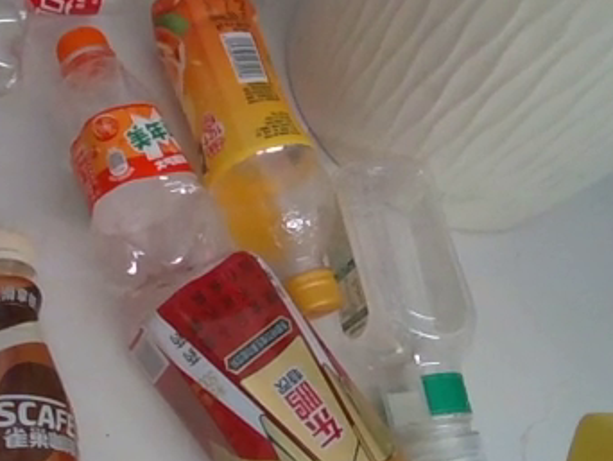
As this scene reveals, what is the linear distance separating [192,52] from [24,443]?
224mm

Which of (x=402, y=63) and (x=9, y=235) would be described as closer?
(x=9, y=235)

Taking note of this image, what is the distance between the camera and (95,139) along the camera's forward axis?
331mm

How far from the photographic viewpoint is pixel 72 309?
34.0 centimetres

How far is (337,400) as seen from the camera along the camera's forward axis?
11.96 inches

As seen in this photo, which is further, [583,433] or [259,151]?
[259,151]

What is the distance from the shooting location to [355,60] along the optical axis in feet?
1.28

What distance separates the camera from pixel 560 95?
13.26 inches

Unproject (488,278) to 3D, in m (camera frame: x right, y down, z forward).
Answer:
(0.109, 0.029, 0.452)

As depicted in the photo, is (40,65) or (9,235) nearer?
(9,235)

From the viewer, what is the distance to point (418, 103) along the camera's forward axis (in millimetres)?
375

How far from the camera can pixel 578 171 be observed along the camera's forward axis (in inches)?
15.67

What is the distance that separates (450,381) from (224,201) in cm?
14.0

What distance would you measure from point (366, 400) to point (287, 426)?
0.05 metres

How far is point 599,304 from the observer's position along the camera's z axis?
0.48 m

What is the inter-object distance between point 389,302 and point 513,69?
124mm

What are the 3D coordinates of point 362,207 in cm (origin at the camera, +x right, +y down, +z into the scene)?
(2.9, -1.3, 38.3)

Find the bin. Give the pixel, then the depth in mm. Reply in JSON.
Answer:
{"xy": [526, 11], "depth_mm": 308}
